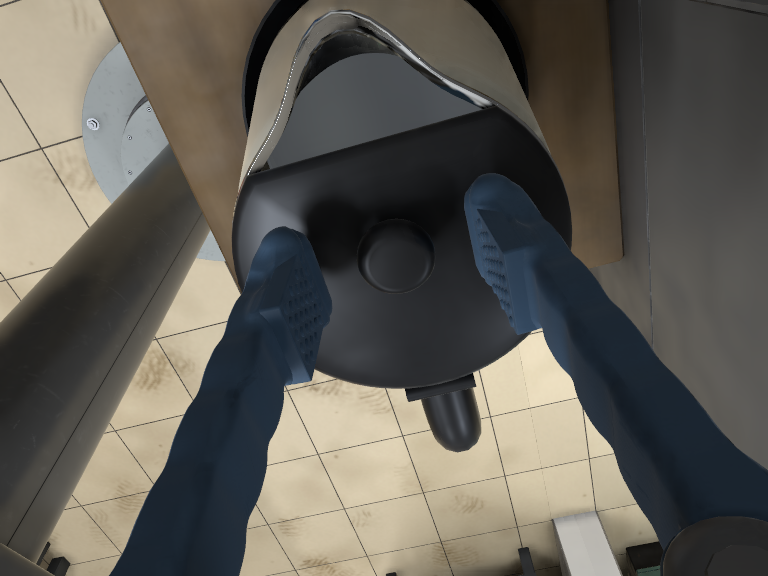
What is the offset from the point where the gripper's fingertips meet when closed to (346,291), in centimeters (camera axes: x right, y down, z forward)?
(-1.6, 1.2, 2.3)

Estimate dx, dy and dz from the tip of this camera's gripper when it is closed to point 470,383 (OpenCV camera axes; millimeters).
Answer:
(31, 49, 53)

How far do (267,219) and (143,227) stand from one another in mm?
682

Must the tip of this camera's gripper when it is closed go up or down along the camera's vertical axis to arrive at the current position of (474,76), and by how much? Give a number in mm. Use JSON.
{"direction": "up", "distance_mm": 59}

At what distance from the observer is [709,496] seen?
0.245ft

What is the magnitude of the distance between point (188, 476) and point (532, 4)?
352mm

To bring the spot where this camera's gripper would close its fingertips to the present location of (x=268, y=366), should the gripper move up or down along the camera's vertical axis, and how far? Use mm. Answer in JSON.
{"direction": "down", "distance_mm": 30}

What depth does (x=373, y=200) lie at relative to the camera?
7.23 inches

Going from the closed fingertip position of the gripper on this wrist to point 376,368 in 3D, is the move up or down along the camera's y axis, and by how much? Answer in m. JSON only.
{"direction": "down", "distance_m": 0.042}

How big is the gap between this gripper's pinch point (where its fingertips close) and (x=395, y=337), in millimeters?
45

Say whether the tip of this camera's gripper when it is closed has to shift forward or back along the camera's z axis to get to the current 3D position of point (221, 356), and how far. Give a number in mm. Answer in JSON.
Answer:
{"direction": "back", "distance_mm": 45}

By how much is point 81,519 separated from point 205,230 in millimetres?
1519

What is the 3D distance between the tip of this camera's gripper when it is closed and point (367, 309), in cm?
3.4

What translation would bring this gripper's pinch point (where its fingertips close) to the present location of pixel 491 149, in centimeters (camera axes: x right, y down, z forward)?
(3.0, -3.1, 0.1)

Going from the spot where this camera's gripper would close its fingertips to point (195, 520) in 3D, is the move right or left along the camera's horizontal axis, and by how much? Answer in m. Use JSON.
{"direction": "left", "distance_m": 0.035}

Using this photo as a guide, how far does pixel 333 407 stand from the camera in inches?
68.14

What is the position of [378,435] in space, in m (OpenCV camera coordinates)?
(-0.017, 0.458, 1.796)

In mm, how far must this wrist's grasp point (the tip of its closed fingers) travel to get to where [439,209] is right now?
22

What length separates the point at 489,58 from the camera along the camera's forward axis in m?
0.228

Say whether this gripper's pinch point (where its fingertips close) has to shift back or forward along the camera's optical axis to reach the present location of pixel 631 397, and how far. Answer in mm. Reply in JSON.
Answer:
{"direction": "back", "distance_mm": 85}
